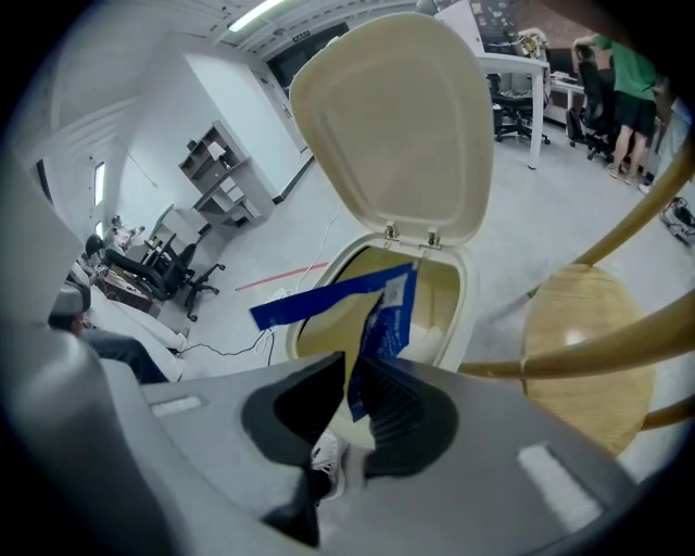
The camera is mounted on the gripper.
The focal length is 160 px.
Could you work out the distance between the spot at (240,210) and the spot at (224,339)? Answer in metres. 1.538
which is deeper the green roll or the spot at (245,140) Green roll not found
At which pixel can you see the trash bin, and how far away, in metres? (439,163), 0.113 m
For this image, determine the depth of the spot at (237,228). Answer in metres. 2.161
